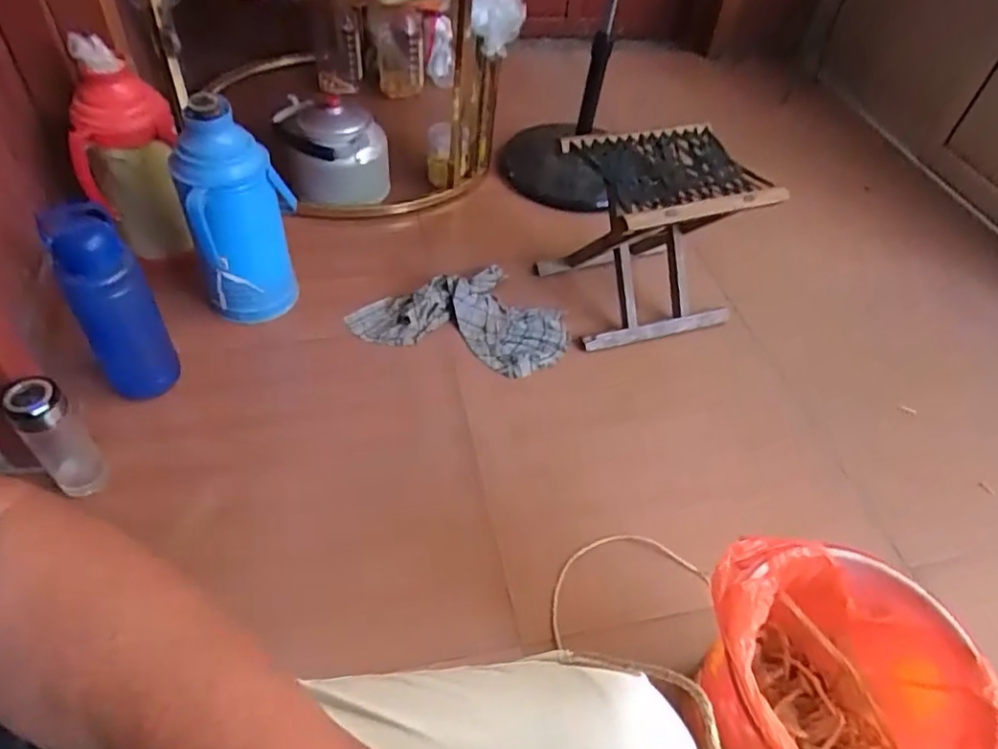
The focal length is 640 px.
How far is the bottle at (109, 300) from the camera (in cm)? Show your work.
Edges: (61, 203), (158, 397)
True size ≈ 32.0 cm
Apparent size = √((158 − 61)² + (397 − 203)²) = 217 px
Depth = focal length × true size / apparent size = 640 × 32.0 / 217 = 94.4 cm
